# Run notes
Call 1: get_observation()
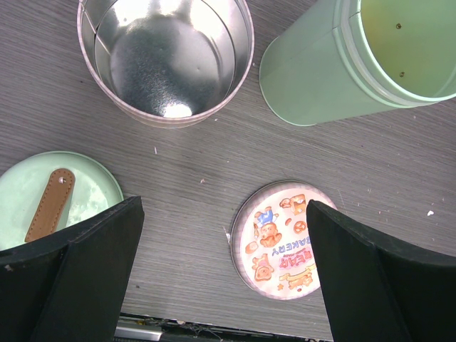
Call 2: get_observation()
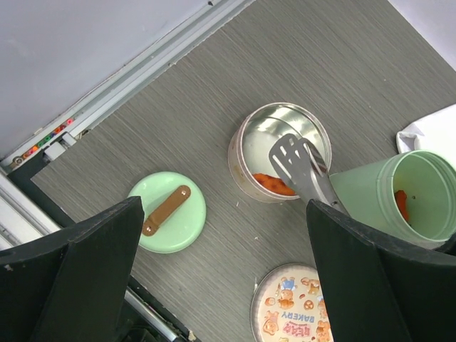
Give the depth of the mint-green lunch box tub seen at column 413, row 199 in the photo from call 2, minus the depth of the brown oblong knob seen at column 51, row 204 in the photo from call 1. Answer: 15.0 centimeters
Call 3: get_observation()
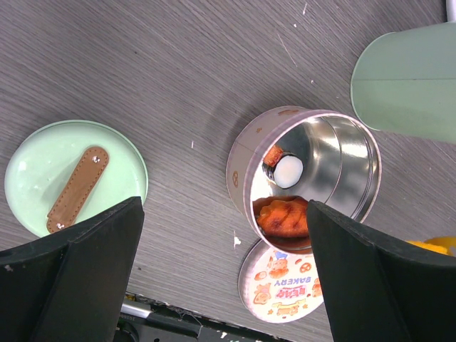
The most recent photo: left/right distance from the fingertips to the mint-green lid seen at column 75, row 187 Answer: 11.6 centimeters to the left
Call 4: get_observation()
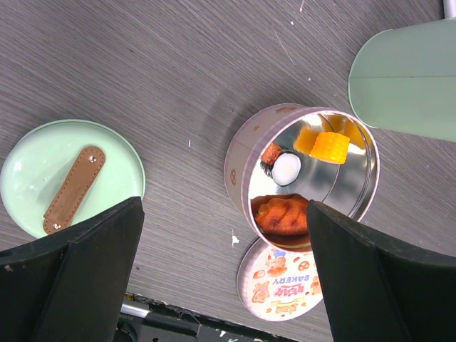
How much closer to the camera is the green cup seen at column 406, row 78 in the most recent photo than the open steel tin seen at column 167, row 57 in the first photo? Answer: 3.6 centimeters
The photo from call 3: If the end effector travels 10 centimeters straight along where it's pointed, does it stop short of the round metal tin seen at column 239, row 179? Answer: Nope
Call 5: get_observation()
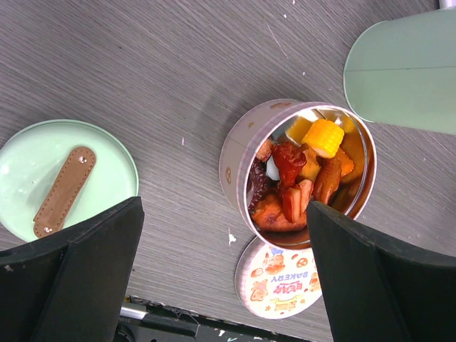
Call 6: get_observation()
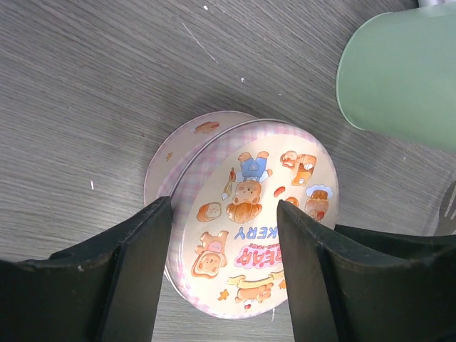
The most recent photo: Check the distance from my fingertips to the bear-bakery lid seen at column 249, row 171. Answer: 2.4 centimeters
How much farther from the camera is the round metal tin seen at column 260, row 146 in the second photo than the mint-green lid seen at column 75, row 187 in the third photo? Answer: 22.2 centimeters
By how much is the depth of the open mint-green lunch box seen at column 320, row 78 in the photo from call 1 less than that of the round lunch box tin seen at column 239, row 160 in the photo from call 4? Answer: 4.5 centimeters
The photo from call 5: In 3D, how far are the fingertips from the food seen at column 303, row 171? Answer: 14.4 centimeters
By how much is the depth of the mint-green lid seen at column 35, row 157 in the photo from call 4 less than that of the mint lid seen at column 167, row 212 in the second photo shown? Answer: 14.3 centimeters
